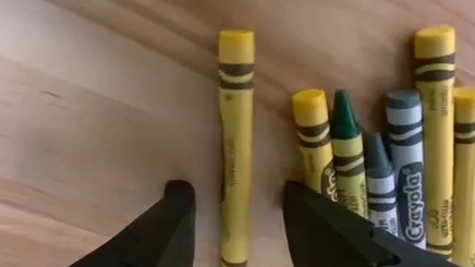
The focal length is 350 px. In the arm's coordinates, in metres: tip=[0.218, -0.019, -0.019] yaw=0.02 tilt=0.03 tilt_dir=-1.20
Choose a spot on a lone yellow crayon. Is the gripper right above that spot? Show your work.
Lone yellow crayon: at (234, 168)
Spot straight below the gripper: (244, 196)
Error right in the image ≈ -0.004 m
Error up in the image ≈ 0.012 m
Image right, in the arm's axes = (cos(yaw), sin(yaw)) = (cos(0.02), sin(0.02)) = (1.000, 0.020)
Image up, in the arm's axes = (-sin(yaw), cos(yaw)) = (-0.020, 1.000)
Move = error right × image right + error up × image up = -0.004 × (1.000, 0.020) + 0.012 × (-0.020, 1.000) = (-0.004, 0.012) m
Target = tip + move = (0.218, -0.019) + (-0.004, 0.012) = (0.214, -0.007) m
Distance to move = √((-0.004)² + 0.012²) = 0.013 m
Lined up (within 0.02 m)? 0.013 < 0.02, so yes
